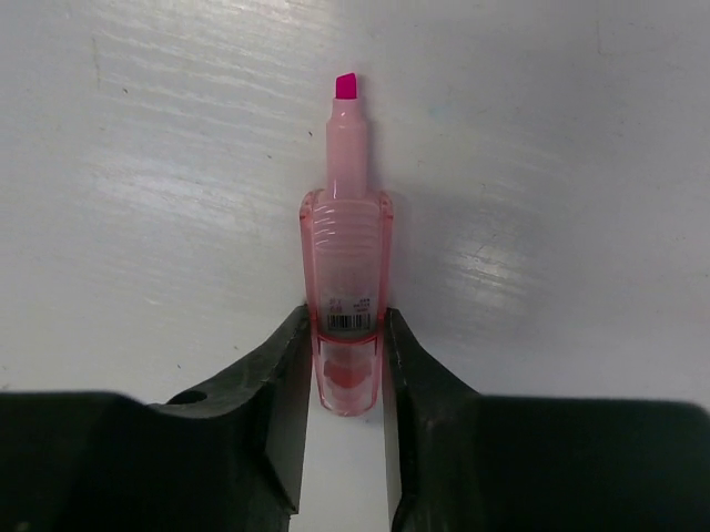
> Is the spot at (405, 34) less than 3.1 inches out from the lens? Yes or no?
No.
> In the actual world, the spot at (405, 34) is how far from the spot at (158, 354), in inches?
About 5.3 inches.
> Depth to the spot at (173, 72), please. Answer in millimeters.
About 113 millimeters.
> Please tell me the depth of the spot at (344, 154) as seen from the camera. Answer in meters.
About 0.115 meters.
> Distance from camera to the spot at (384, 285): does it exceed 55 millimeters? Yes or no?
Yes.
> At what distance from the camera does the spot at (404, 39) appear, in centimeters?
About 10.7 centimeters.
